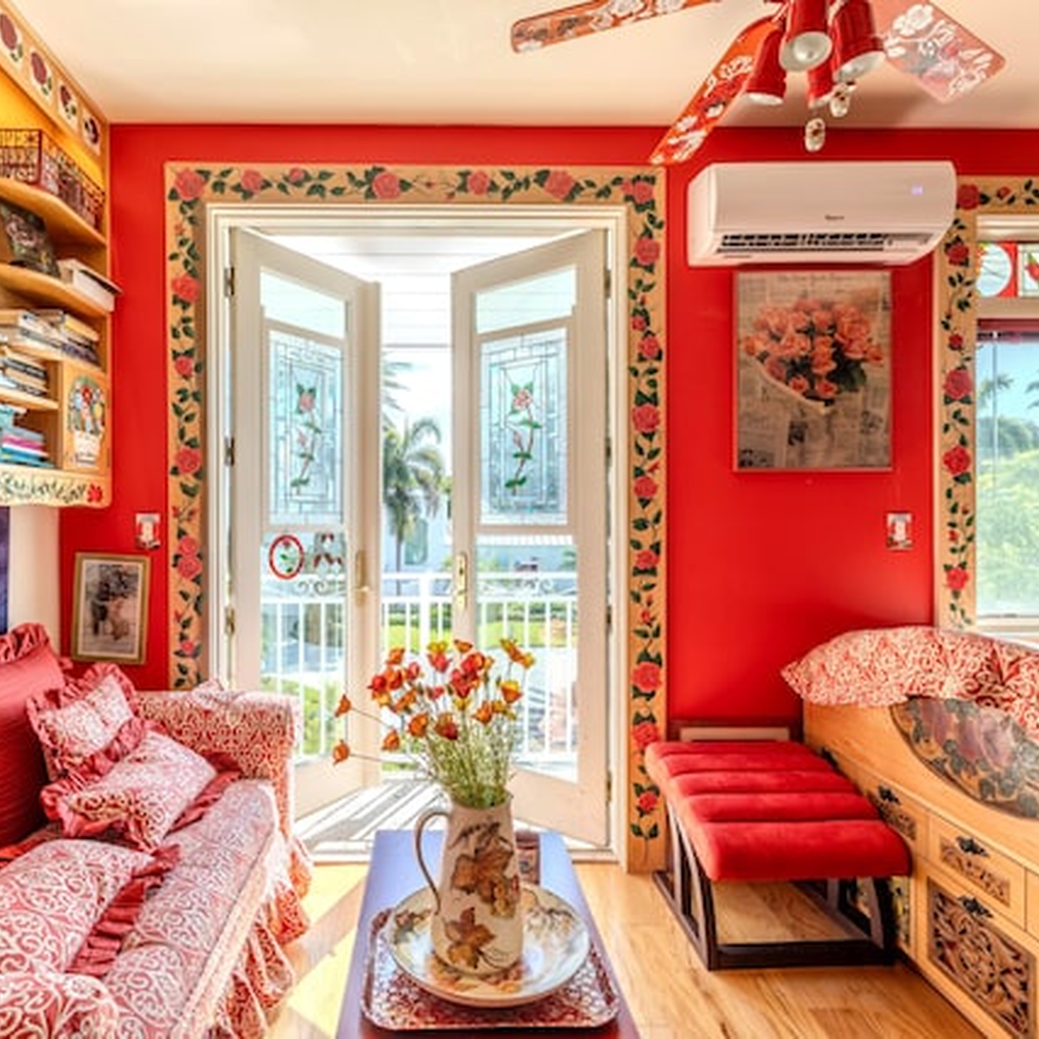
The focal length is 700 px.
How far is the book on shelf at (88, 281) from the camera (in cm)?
232.3
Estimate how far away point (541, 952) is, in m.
1.26
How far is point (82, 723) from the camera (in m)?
1.83
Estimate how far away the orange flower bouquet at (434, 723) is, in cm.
125.2
